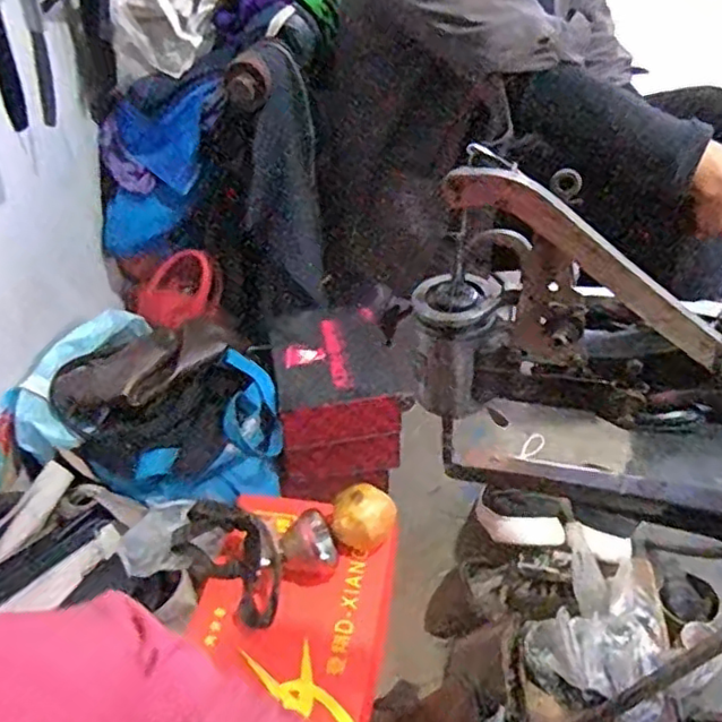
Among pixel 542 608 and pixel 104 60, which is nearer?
pixel 542 608

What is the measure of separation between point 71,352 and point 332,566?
47.1 centimetres

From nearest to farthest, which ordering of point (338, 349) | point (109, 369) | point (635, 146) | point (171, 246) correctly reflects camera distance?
point (635, 146)
point (109, 369)
point (338, 349)
point (171, 246)

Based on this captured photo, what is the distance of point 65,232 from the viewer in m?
1.025

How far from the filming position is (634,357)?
0.466m

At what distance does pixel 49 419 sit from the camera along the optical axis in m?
0.883

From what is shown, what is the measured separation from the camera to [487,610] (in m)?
0.840

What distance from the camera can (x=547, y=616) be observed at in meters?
0.804

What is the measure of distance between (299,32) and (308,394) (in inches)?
19.98

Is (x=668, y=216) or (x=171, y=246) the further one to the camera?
(x=171, y=246)

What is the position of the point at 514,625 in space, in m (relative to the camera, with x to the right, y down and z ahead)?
(0.173, 0.298, 0.793)

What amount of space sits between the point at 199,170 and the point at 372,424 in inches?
18.00

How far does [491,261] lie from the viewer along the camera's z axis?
18.43 inches

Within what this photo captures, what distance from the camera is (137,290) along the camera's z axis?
3.716 ft

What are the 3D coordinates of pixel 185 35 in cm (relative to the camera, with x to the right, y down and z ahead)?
(-24.0, -44.3, 95.7)

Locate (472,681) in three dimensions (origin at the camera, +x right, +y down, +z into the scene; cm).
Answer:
(12.3, 35.3, 77.4)

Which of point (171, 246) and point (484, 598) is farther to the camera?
point (171, 246)

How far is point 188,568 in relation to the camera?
816mm

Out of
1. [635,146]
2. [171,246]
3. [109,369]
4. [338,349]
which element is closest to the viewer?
[635,146]

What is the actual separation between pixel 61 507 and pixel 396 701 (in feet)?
1.511

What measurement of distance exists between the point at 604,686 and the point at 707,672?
0.102 metres

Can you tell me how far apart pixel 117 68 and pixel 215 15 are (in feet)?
0.538

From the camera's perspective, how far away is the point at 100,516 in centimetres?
85.8
